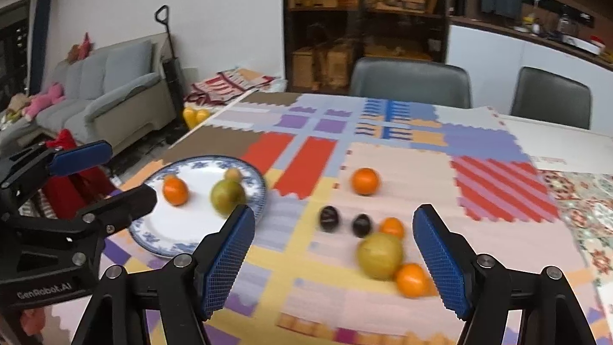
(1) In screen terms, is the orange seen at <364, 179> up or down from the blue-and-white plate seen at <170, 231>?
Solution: Up
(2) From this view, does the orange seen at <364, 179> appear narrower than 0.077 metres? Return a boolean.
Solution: True
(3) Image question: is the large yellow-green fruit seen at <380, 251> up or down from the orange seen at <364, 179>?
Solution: Down
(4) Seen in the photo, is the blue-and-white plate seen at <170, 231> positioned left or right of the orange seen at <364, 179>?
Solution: Left
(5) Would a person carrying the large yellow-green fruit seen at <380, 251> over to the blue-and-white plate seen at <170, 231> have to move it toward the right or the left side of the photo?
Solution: Left
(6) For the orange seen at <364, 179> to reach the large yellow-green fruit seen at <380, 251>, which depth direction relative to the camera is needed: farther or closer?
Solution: Closer
